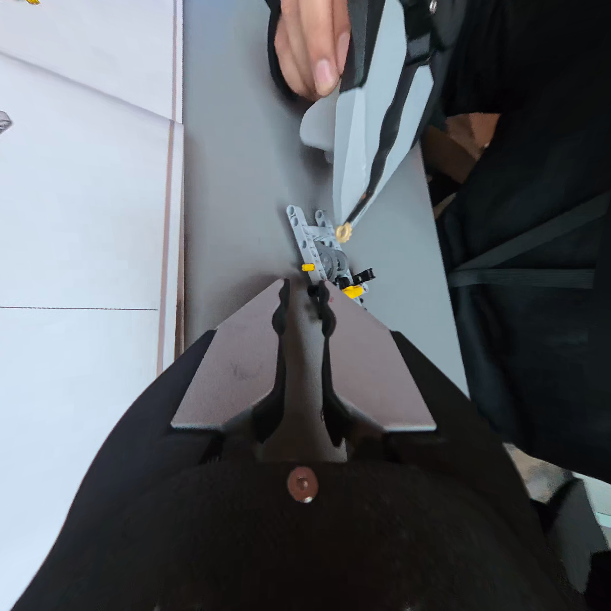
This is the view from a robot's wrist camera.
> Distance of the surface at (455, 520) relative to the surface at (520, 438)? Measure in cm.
34.7
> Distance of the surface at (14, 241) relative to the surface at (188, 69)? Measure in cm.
16.4
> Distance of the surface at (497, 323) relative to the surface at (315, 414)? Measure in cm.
23.6
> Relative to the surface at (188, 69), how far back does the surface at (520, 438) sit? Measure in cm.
11.0
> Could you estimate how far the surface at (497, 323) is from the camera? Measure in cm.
27.5
